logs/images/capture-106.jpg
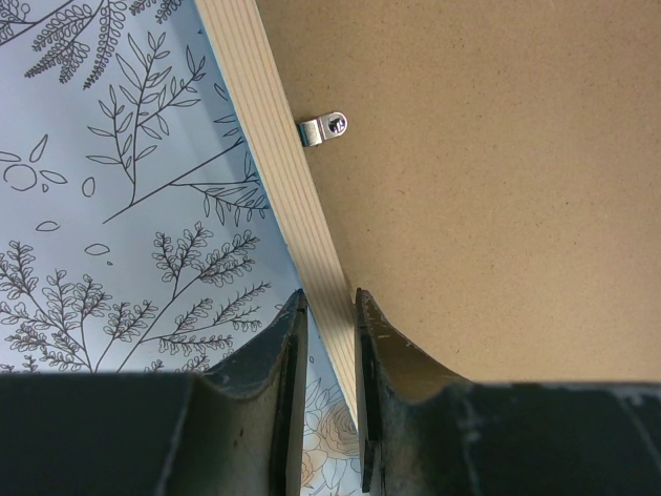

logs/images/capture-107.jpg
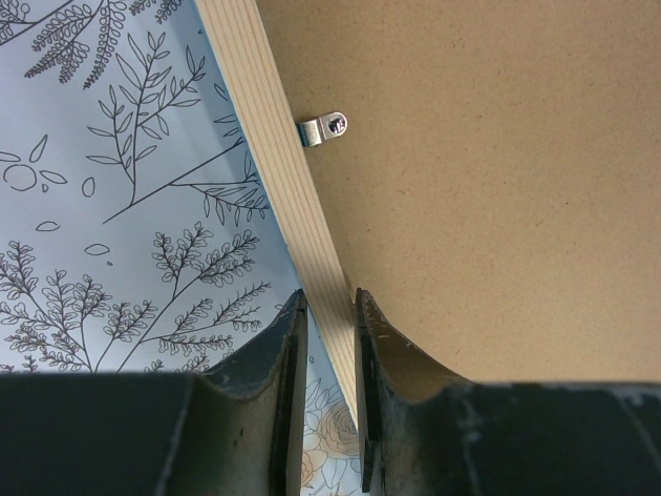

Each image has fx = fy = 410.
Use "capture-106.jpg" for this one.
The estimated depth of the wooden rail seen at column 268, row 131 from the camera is 11.6 centimeters.
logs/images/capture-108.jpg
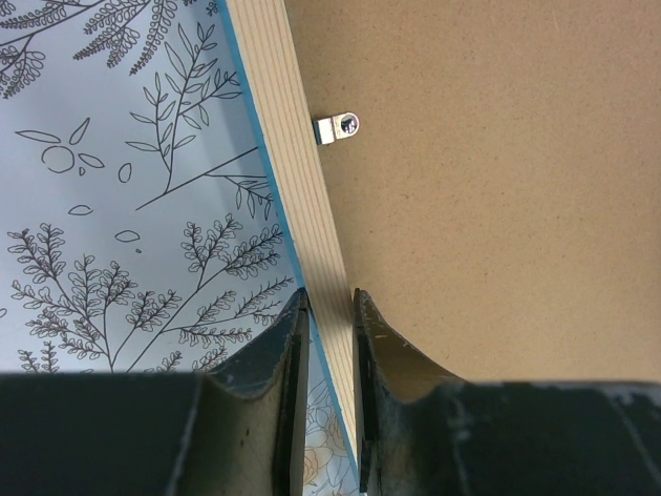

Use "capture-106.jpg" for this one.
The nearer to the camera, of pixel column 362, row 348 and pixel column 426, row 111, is pixel column 362, row 348.
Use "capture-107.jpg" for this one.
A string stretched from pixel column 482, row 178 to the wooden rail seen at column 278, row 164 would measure 8.0 centimeters.
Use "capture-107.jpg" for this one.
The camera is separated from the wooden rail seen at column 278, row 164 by 12.4 centimeters.
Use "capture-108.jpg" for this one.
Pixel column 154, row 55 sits 11.8 centimeters from the camera.
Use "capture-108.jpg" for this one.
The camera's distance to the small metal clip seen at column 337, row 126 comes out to 13.1 centimeters.
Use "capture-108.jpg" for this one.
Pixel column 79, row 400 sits 3.3 centimeters from the camera.
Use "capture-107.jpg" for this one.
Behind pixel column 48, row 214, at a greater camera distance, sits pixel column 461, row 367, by 6.1 centimeters.
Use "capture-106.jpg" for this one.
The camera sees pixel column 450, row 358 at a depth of 18.1 centimeters.
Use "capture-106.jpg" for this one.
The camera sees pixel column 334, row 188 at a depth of 13.9 centimeters.
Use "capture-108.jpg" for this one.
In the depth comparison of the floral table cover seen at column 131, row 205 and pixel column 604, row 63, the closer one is the floral table cover seen at column 131, row 205.
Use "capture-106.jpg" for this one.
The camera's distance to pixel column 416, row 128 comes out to 13.8 centimeters.
